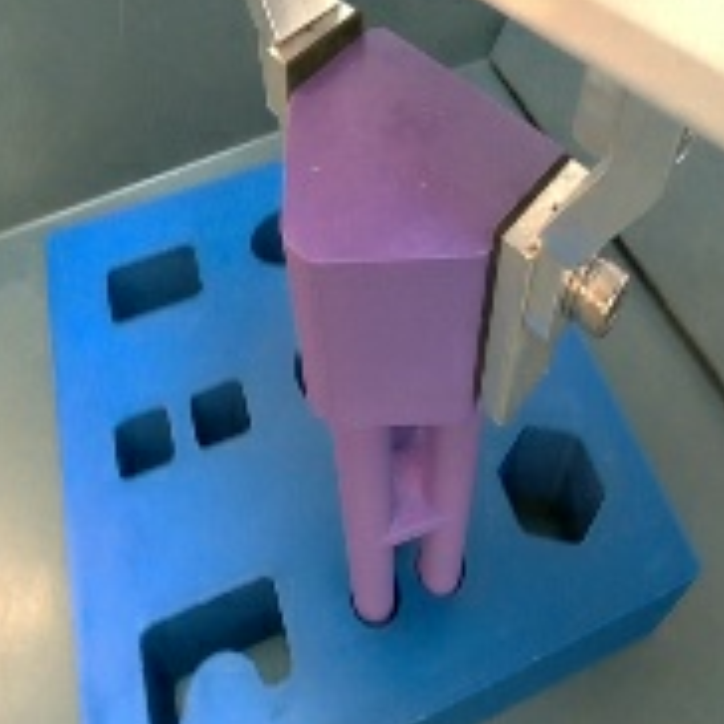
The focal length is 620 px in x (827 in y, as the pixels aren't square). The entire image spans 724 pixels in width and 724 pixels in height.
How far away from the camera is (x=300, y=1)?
13.8 cm

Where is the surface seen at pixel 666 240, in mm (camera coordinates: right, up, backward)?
(172, 51, -349)

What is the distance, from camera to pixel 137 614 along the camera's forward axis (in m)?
0.222

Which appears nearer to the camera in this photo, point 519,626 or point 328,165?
point 328,165

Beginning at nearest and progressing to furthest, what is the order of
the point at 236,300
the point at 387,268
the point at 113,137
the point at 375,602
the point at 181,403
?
the point at 387,268 → the point at 375,602 → the point at 181,403 → the point at 236,300 → the point at 113,137

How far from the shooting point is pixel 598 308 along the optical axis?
108mm

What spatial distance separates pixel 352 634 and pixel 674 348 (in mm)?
230

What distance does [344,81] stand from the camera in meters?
0.140

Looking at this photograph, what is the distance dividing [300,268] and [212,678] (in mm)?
141

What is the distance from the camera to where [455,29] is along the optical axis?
444 millimetres

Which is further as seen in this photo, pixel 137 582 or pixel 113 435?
pixel 113 435

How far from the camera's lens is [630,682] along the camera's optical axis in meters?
0.256

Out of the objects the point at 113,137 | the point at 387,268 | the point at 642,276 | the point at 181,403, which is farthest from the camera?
the point at 113,137

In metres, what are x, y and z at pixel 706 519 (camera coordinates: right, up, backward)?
(0.167, -0.057, -0.291)

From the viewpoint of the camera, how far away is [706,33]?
63mm

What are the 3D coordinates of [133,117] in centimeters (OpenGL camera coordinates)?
(-14.0, 11.2, -39.1)

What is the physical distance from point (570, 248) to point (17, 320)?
1.115ft

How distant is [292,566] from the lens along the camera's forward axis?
230mm

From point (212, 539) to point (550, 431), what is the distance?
5.56 inches

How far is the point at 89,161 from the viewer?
1.290 ft

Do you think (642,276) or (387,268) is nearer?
(387,268)

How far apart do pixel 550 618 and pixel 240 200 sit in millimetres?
212

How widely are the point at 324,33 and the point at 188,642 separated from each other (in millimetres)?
176
